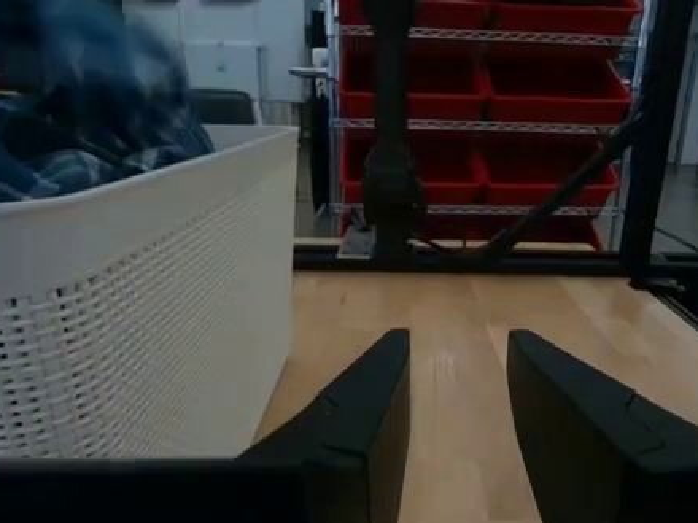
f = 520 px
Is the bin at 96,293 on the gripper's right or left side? left
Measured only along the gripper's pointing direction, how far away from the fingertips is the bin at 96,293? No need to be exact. about 4cm
